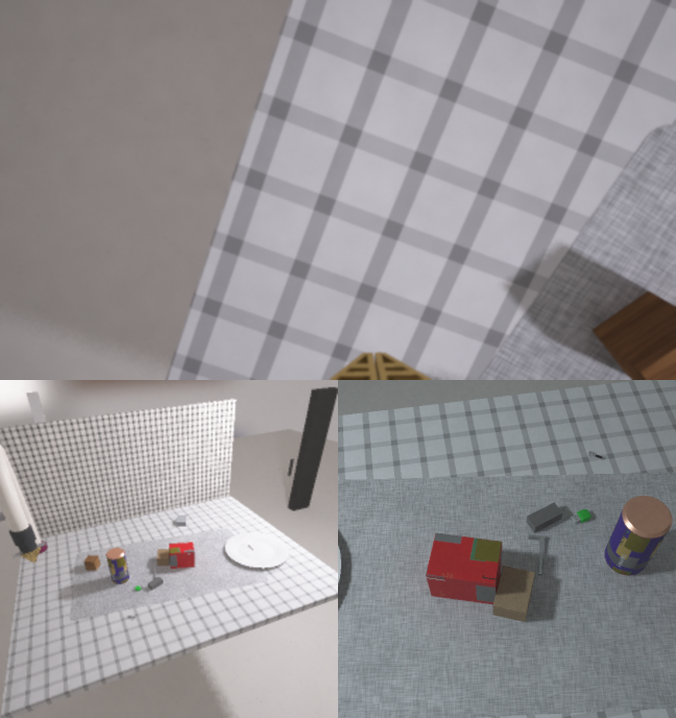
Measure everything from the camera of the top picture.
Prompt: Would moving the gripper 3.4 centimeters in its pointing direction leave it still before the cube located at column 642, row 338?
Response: yes

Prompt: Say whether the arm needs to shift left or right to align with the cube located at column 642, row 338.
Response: right

